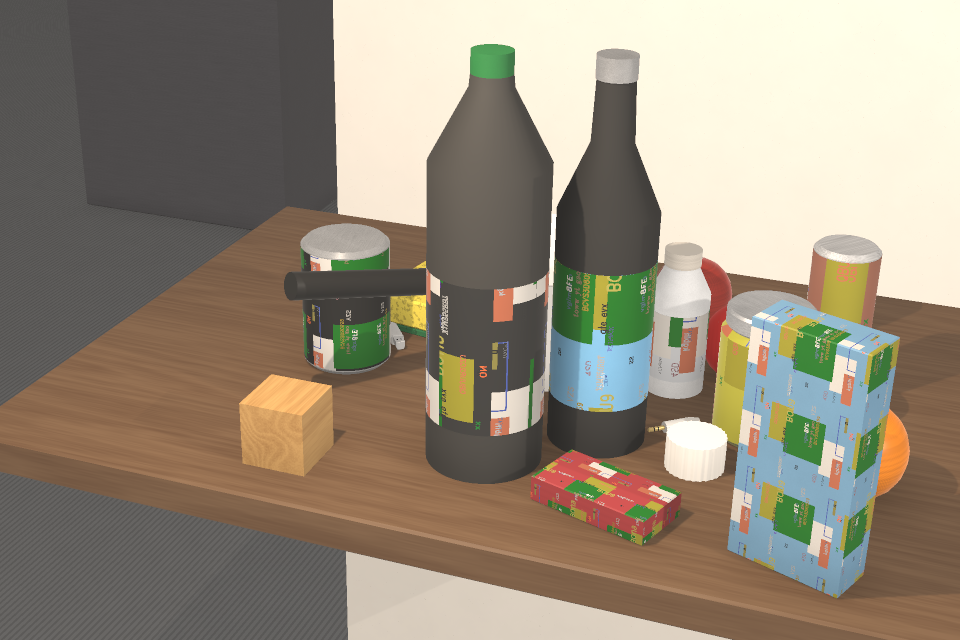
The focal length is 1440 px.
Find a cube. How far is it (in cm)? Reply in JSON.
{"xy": [286, 424], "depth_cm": 104.7}
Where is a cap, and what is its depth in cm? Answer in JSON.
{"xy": [695, 451], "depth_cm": 105.3}
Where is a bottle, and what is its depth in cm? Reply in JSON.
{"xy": [604, 279], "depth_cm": 103.0}
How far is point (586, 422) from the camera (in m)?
1.080
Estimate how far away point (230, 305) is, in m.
1.334
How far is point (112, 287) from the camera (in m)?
3.563
